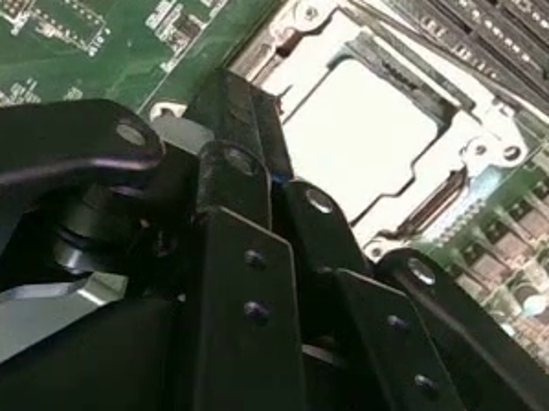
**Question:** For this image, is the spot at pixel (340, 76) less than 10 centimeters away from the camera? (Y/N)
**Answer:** N

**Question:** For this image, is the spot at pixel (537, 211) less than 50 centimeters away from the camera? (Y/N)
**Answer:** Y

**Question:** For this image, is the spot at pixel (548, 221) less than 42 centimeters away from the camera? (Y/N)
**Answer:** Y

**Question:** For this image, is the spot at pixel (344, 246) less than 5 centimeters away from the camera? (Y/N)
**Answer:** N

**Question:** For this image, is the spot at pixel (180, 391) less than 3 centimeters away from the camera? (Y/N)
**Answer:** N

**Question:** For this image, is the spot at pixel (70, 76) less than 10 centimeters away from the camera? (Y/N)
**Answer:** N

